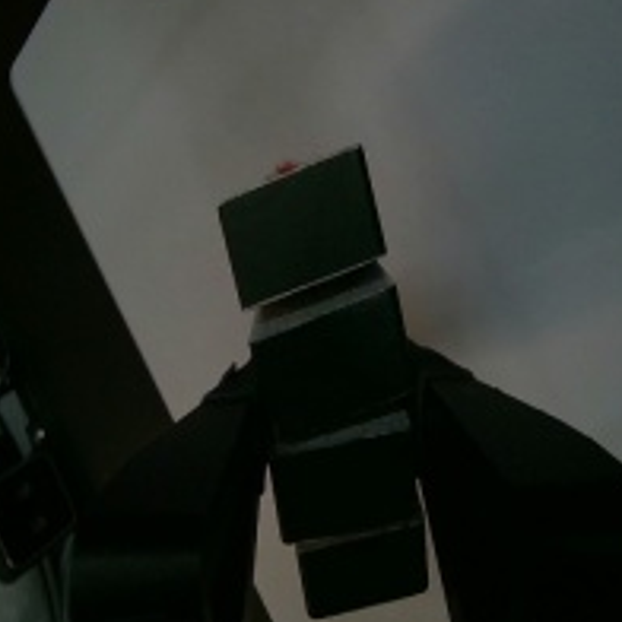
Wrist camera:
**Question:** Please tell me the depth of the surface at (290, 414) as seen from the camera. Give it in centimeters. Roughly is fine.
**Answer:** ~11cm

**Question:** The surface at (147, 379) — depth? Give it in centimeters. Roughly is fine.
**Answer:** ~29cm

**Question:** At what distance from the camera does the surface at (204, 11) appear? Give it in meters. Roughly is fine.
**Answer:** ~0.24m

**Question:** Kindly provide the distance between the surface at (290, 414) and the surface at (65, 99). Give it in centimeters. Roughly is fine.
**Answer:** ~24cm

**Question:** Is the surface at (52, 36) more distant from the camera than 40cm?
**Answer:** no

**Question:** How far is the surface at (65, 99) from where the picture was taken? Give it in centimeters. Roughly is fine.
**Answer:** ~28cm

